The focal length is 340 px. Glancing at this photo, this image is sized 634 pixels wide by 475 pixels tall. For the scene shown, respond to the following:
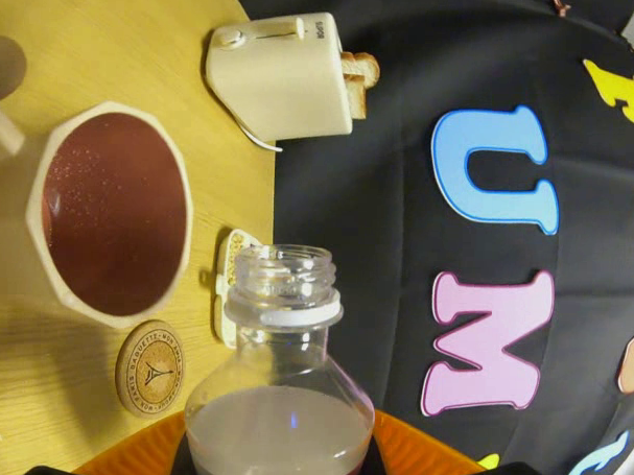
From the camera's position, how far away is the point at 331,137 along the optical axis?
686mm

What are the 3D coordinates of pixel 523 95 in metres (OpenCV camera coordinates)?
(0.510, -0.406, 0.652)

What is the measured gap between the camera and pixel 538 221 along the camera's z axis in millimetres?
633

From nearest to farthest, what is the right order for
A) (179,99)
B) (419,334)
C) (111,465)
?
(111,465) < (179,99) < (419,334)

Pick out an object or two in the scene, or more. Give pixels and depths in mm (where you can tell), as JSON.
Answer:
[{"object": "clear glass bottle", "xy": [279, 419]}, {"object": "cream toaster", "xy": [279, 74], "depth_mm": 325}, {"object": "round cork coaster", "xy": [148, 366], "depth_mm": 221}]

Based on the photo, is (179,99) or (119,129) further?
(179,99)

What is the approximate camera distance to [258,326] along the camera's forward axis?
8.4cm

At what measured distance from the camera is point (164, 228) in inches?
5.14

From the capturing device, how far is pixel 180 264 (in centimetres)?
12.6

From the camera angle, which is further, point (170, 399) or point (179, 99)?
point (179, 99)

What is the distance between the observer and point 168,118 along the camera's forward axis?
0.284 meters

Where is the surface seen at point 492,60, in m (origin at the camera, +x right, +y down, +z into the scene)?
(0.450, -0.519, 0.663)

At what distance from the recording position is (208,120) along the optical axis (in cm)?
36.5

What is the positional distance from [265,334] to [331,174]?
62.3 centimetres

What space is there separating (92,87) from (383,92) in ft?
2.089

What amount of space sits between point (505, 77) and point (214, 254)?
808 mm

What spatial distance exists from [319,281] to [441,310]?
0.625 metres

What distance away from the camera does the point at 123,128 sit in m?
0.102
